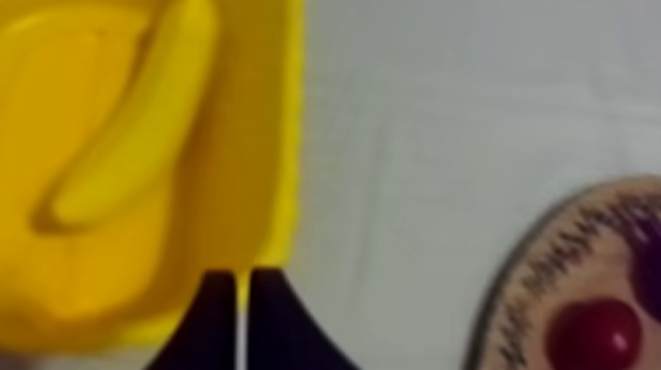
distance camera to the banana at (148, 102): 35.3 cm
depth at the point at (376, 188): 41.2 cm
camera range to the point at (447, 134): 44.1 cm
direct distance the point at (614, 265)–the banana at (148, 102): 31.5 cm
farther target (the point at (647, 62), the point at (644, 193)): the point at (647, 62)
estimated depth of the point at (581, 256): 41.7 cm
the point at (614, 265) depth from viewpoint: 42.7 cm
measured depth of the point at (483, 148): 44.4 cm
